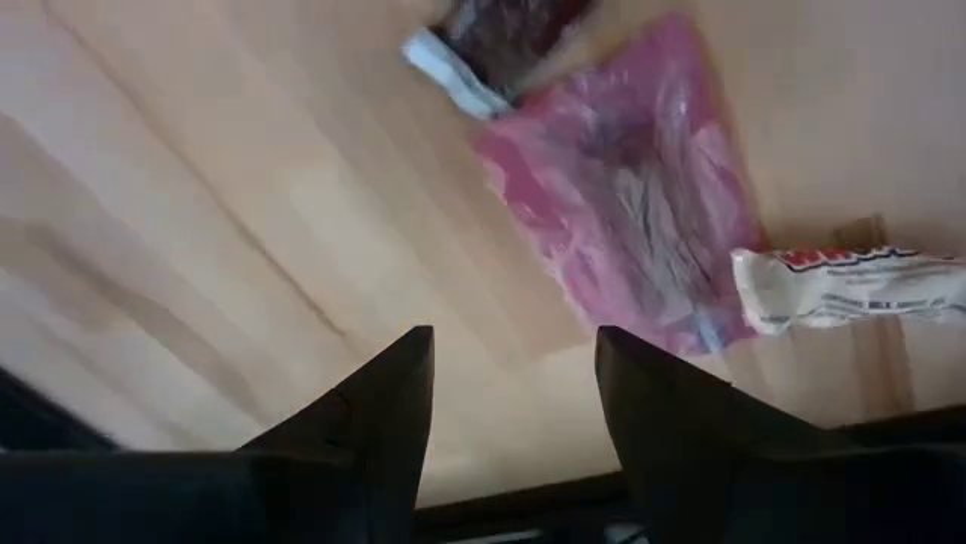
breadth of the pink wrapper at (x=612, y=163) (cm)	6
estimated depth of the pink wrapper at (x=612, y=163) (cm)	13
